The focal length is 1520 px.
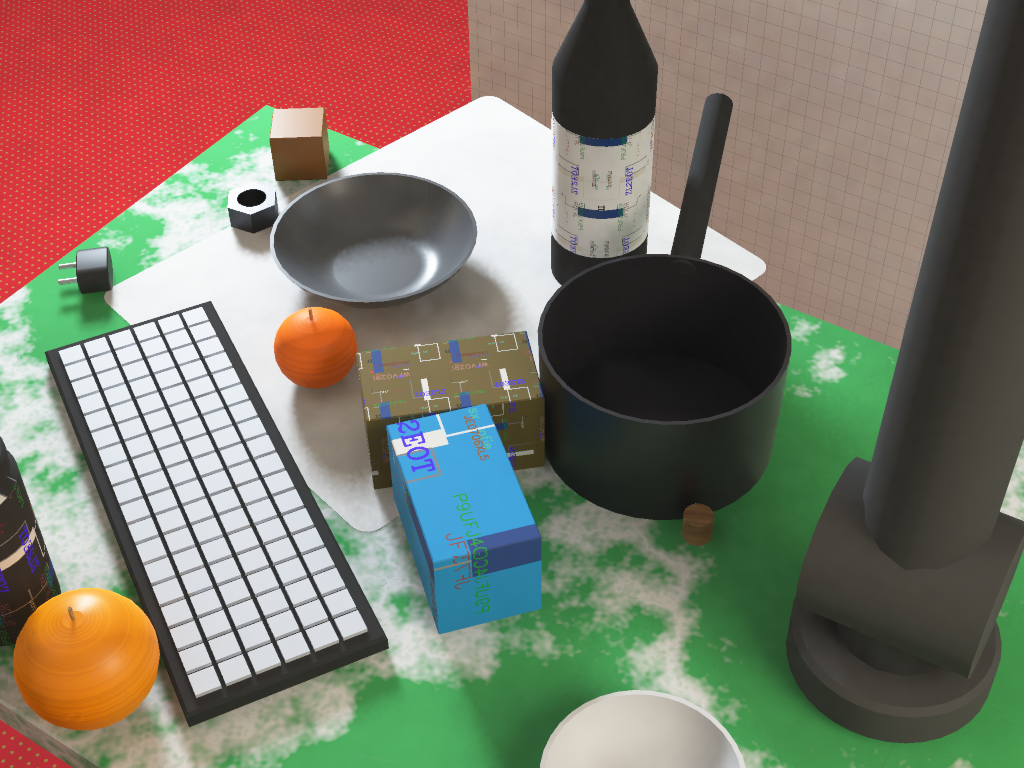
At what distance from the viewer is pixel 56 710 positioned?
34.47 inches

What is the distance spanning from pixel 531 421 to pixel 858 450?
0.774 feet

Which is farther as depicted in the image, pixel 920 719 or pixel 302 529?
pixel 302 529

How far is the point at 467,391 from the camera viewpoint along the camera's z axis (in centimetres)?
102.4

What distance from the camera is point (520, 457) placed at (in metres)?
1.056

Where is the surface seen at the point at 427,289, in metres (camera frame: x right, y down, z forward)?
(-0.064, -0.071, 1.149)

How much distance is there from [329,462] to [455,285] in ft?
0.682

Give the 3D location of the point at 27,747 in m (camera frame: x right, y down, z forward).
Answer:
(-0.541, 0.406, 1.701)

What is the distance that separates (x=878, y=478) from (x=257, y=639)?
1.279 ft

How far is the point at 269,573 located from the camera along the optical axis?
981 millimetres

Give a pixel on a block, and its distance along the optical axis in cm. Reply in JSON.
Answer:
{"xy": [299, 144], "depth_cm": 128.4}

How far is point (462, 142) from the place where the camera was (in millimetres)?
1348

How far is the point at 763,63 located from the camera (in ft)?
4.858

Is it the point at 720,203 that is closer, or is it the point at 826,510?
the point at 826,510

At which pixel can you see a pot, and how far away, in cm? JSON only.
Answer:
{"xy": [664, 367], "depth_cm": 113.2}

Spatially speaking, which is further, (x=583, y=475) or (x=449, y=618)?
(x=583, y=475)

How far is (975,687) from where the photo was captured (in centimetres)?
89.0

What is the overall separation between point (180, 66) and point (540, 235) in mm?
1629

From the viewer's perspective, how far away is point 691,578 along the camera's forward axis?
99.5 cm
